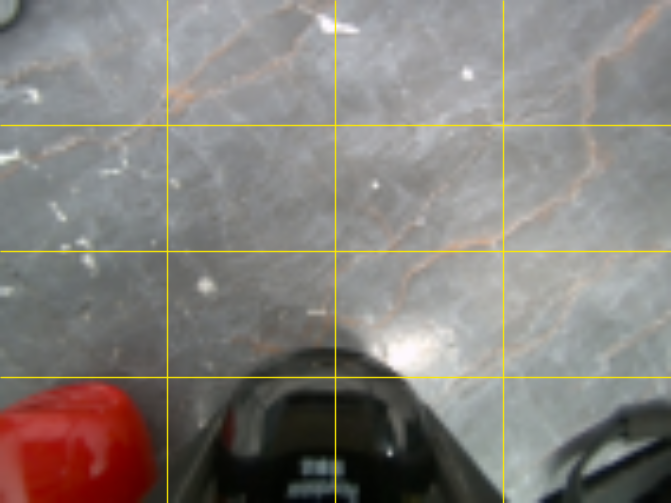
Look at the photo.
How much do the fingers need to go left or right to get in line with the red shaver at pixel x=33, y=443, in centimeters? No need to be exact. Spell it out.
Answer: seven centimetres to the left
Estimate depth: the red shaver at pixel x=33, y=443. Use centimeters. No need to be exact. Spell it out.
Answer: seven centimetres
